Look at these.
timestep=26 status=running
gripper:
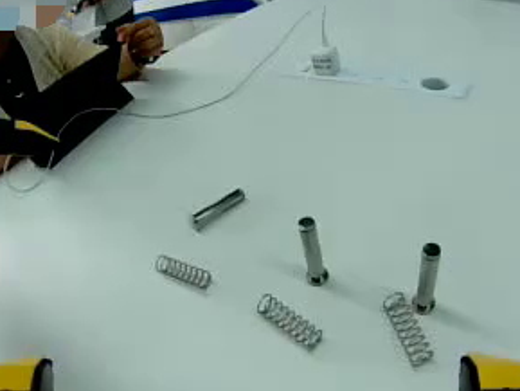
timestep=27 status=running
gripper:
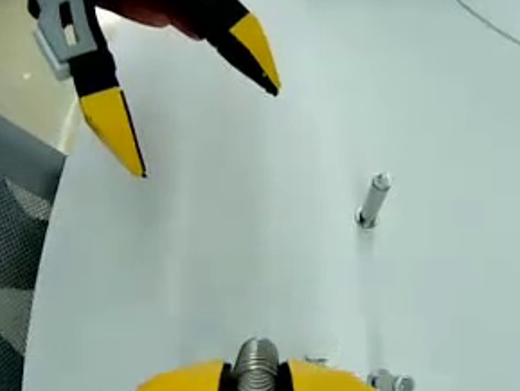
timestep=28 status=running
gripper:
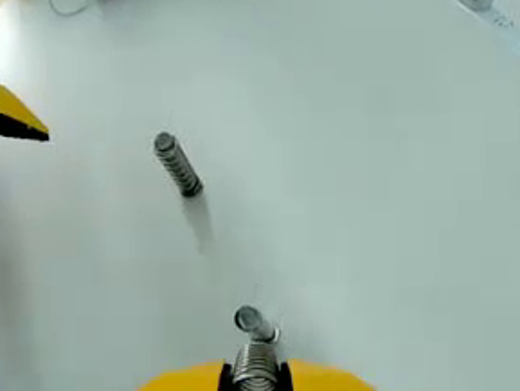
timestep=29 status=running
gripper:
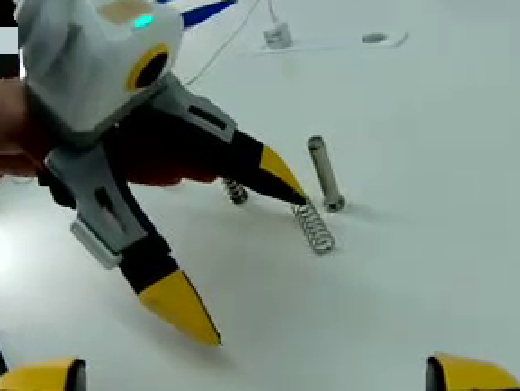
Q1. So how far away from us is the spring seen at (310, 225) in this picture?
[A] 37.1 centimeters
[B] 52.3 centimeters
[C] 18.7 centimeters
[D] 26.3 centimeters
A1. D

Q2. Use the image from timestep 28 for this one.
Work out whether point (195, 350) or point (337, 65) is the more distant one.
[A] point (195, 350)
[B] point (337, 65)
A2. B

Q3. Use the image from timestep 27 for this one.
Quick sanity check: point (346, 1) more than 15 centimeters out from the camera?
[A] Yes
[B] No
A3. A

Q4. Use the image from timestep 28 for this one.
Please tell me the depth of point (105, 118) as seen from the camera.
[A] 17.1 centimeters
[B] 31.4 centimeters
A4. B

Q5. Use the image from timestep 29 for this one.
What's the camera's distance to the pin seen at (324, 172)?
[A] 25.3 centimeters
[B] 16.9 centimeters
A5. A

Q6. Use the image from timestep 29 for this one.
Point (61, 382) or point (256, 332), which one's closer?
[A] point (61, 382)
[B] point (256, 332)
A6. A

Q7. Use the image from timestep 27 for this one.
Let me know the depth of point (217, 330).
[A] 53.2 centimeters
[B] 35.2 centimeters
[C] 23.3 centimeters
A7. C

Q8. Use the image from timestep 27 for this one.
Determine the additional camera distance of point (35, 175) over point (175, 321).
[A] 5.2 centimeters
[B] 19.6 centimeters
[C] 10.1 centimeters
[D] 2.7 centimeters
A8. A

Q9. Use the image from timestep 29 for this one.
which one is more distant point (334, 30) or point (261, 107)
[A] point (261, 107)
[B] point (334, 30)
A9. B

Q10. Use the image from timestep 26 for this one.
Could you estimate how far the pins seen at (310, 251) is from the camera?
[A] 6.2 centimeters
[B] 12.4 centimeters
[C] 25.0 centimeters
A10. C

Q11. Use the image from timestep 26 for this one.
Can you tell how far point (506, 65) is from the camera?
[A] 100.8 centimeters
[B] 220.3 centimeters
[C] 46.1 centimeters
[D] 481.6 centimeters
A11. C

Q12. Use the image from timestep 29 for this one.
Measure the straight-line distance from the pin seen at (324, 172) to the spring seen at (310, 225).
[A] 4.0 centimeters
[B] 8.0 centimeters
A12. A

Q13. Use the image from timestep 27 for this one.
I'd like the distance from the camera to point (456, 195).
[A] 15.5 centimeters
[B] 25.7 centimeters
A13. B

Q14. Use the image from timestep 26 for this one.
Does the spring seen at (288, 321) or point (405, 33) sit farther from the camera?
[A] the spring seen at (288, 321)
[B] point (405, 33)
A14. B

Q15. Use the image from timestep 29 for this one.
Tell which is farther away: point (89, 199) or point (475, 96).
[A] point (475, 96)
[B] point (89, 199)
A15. A

